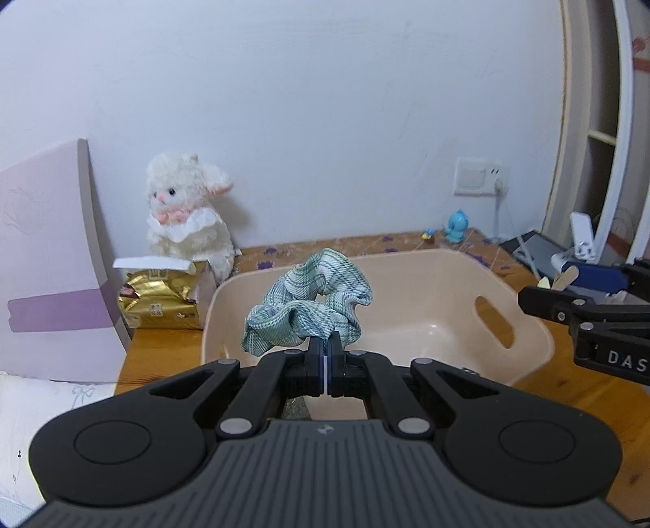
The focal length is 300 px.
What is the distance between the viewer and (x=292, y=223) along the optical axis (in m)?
0.61

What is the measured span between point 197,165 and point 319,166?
0.23 meters

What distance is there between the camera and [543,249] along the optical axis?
66.3 cm

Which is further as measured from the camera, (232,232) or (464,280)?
(232,232)

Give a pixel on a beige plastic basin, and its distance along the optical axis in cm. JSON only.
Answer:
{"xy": [447, 260], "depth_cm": 35.1}

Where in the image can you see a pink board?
[49, 252]

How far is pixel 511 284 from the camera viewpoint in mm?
481

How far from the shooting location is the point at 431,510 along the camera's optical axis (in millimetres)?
35

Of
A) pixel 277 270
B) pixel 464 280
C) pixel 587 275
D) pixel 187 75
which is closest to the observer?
pixel 587 275

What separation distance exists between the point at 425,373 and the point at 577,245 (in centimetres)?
70.3

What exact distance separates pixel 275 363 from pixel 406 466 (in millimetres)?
60

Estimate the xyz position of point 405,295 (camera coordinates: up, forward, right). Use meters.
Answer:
(-0.038, 0.368, 0.098)

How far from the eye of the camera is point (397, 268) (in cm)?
34.9

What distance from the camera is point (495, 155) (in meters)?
0.62

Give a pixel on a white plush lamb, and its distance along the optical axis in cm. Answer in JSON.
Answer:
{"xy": [187, 211], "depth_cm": 43.8}

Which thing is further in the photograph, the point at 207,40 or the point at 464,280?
the point at 207,40

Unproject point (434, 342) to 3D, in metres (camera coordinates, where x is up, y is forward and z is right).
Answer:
(-0.102, 0.368, 0.140)

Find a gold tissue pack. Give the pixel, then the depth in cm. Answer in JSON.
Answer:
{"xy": [163, 299], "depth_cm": 38.0}

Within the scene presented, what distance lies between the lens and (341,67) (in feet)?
1.54

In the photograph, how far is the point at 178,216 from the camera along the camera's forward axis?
0.43 meters

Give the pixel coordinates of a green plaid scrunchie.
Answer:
(309, 303)

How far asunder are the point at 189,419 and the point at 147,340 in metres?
0.40
